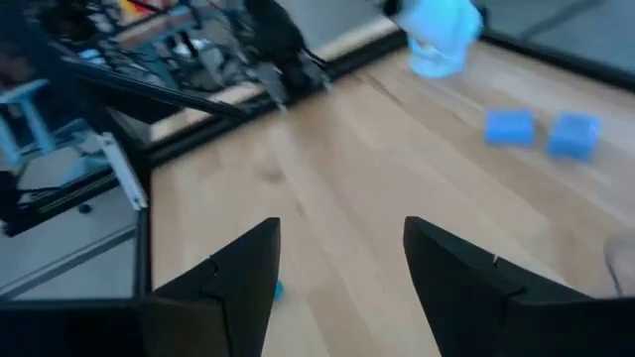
Which object, the spot at pixel 441,58 or the spot at pixel 572,71, has more distance to the camera?
spot at pixel 441,58
If you measured straight from the spot at pixel 232,201 to the spot at pixel 249,134 with a ruler, what would you get in cm? Number only.
17.8
Estimate the distance between the camera and the spot at pixel 447,305. Give it in cm. Number only.
7.9
camera to the spot at pixel 561,238 distance pls
Give it in cm. Number only.
33.8
Give the 3D distance separating the spot at pixel 447,305 and the spot at pixel 600,28. Give it in cm. Number only.
272.8
